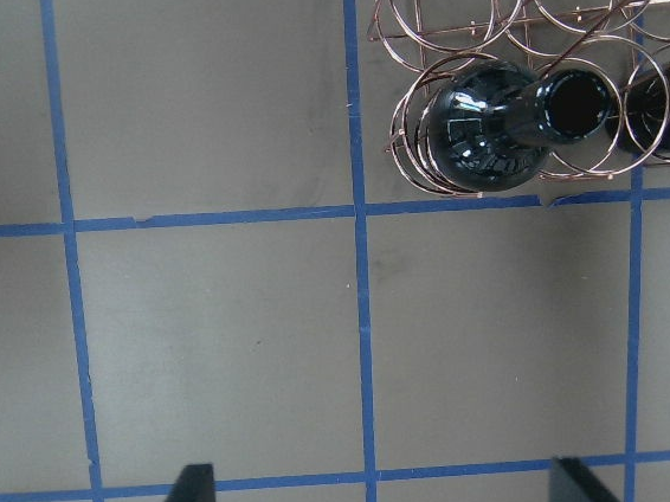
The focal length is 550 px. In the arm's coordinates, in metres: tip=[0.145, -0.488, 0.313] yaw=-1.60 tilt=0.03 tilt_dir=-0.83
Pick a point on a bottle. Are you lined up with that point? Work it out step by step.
Bottle: pixel (496, 121)
Going straight down, the gripper lands at: (345, 310)
Error right in the picture ≈ 0.070 m
Error up in the picture ≈ 0.123 m
Picture right, in the arm's axes = (cos(yaw), sin(yaw)) = (cos(-1.60), sin(-1.60)) = (-0.029, -1.000)
Picture up, in the arm's axes = (-sin(yaw), cos(yaw)) = (1.000, -0.029)
Move = error right · picture right + error up · picture up = 0.070 · (-0.029, -1.000) + 0.123 · (1.000, -0.029) = (0.121, -0.074) m
Goal = tip + move = (0.145, -0.488) + (0.121, -0.074) = (0.266, -0.562) m
Distance to move = √(0.121² + (-0.074)²) = 0.142 m
Lined up (within 0.02 m)? 0.142 ≥ 0.02, so no
